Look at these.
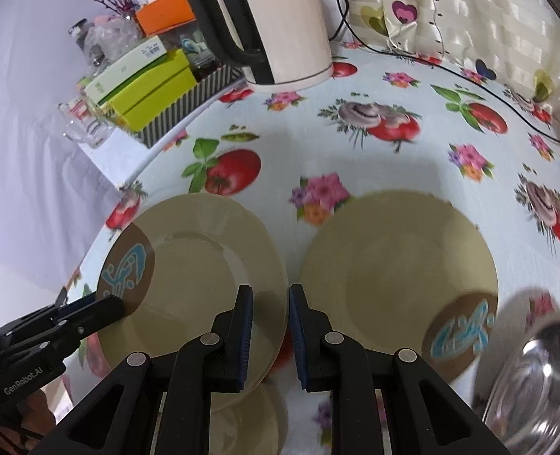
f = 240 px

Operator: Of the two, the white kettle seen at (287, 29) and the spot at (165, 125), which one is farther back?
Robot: spot at (165, 125)
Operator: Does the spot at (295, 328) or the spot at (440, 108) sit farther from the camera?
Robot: spot at (440, 108)
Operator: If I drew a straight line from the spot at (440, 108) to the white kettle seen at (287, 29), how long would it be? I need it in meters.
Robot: 0.217
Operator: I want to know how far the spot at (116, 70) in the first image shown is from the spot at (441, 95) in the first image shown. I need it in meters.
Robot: 0.483
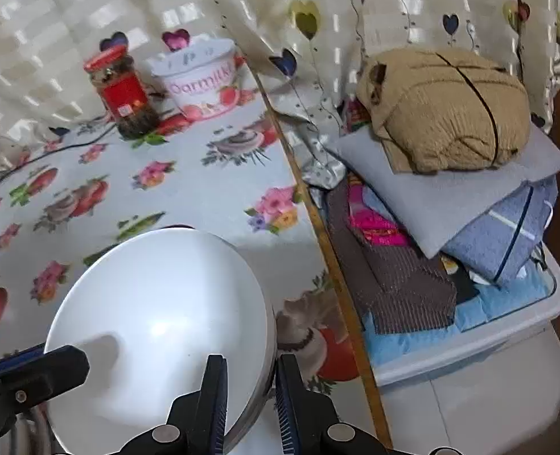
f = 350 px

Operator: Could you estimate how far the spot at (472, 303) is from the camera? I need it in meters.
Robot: 0.513
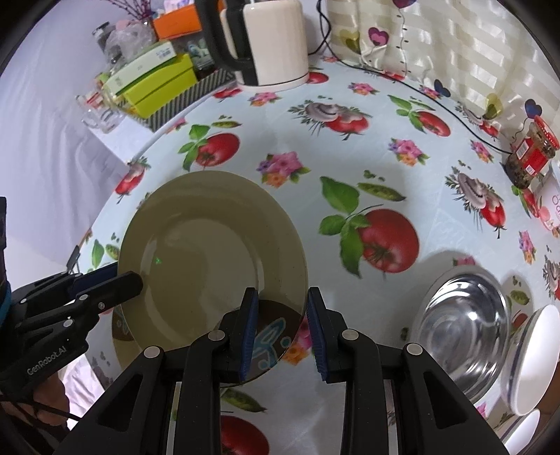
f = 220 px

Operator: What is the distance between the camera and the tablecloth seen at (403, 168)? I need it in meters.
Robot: 0.221
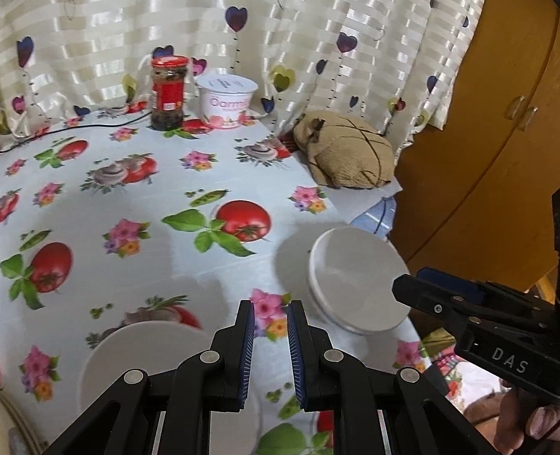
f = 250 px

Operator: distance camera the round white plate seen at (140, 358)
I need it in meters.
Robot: 0.115
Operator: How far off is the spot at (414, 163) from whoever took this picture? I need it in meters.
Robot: 0.836
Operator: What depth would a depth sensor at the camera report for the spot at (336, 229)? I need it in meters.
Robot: 0.241
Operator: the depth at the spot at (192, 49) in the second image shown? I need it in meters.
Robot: 0.449
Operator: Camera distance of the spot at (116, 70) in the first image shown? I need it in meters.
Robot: 0.250
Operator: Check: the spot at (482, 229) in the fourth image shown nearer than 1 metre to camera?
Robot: Yes.
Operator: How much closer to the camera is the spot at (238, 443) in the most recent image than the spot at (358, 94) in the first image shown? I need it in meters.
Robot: 0.171
